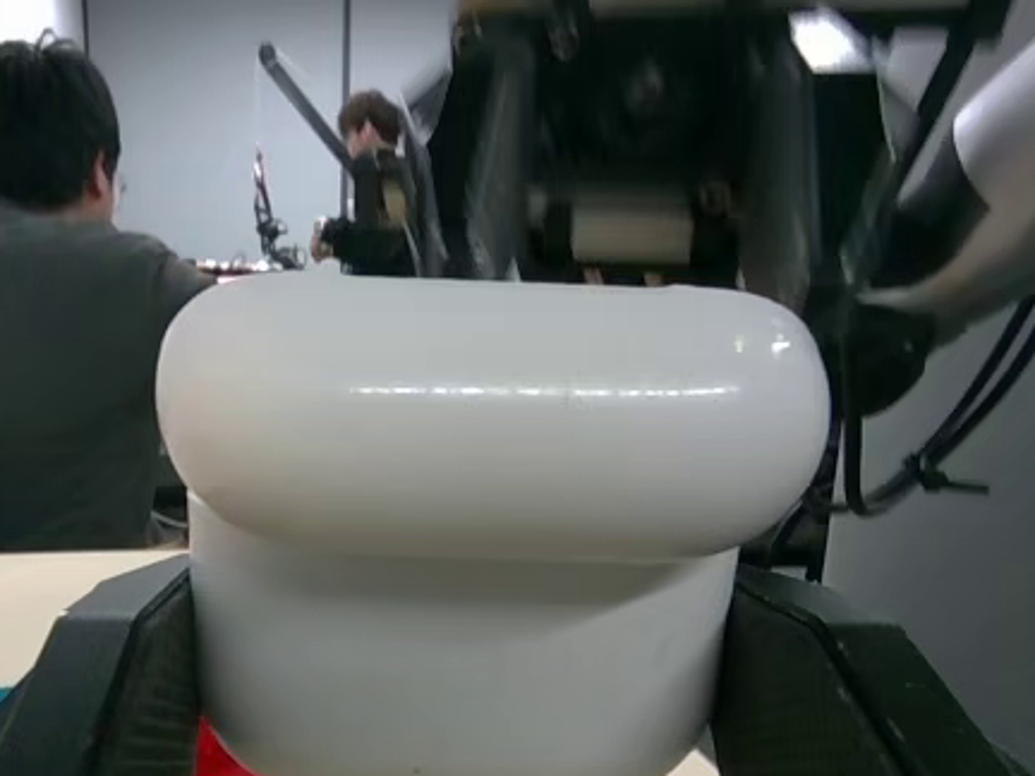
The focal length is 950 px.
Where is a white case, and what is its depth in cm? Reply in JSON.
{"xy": [497, 561], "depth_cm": 8.3}
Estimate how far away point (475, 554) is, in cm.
7.8
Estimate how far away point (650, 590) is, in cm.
8.3
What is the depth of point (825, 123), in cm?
12.2
